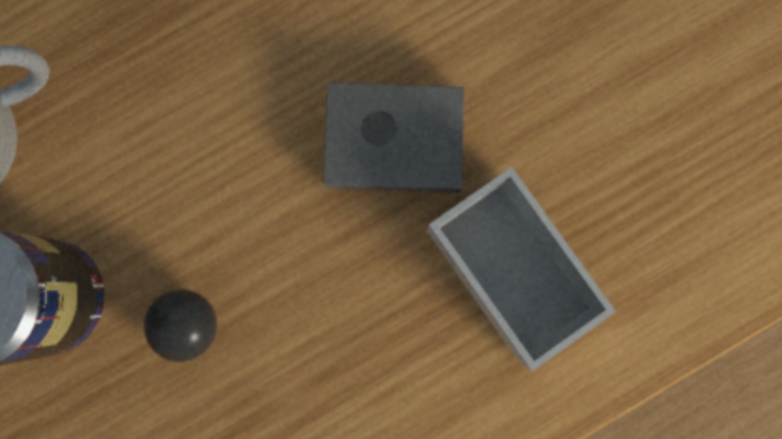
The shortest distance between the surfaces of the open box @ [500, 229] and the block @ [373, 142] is 7mm.
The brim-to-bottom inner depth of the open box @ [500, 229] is 50mm.
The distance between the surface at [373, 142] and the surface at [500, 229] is 87mm.
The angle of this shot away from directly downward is 4 deg.
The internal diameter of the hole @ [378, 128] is 20mm.
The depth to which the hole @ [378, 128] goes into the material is 6mm.
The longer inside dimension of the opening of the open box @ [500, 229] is 85mm.
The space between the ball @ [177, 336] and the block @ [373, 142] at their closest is 90mm.
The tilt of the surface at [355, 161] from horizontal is 0 deg.
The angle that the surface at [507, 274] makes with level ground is 0 deg.
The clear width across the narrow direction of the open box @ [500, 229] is 46mm.
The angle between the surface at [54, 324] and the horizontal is 90 deg.
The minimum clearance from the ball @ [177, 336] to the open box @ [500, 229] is 125mm.
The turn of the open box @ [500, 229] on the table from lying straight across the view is 55 deg.
